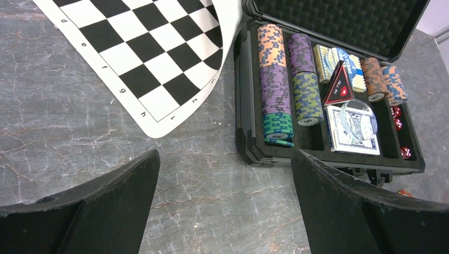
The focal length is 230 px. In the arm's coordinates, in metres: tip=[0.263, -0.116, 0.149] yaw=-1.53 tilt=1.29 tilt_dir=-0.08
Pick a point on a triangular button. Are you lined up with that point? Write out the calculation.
Triangular button: at (339, 85)
Where the gripper would land if lowered straight down: (179, 184)
Gap right in the picture: about 0.203 m
Gap up in the picture: about 0.139 m
Picture right, in the arm's axes = (cos(yaw), sin(yaw)) = (cos(-1.53), sin(-1.53)) = (0.041, -0.999)
Picture up, in the arm's axes = (-sin(yaw), cos(yaw)) = (0.999, 0.041)
Move = gap right * picture right + gap up * picture up = 0.203 * (0.041, -0.999) + 0.139 * (0.999, 0.041) = (0.147, -0.197) m
Target = tip + move = (0.263, -0.116) + (0.147, -0.197) = (0.410, -0.313) m
Distance to move = sqrt(0.147^2 + (-0.197)^2) = 0.246 m
Lined up (within 0.02 m)? 0.246 >= 0.02, so no
